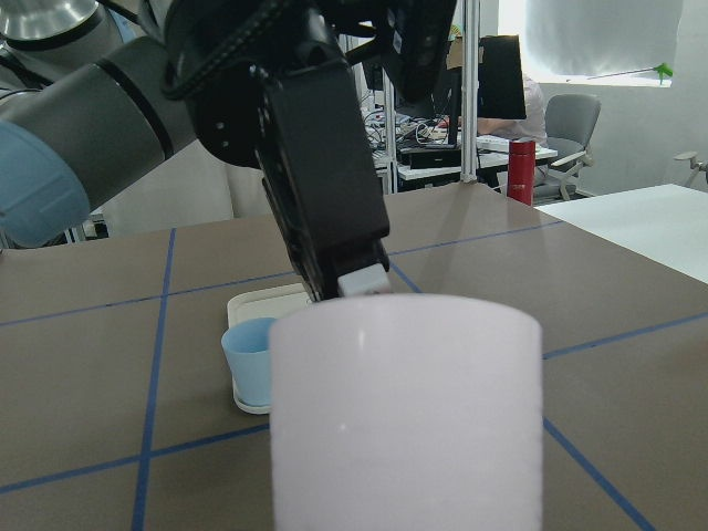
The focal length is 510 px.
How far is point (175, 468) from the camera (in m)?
0.504
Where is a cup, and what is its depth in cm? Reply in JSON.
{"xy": [406, 420], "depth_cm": 12.7}
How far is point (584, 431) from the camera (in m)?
0.506
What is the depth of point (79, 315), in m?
0.835
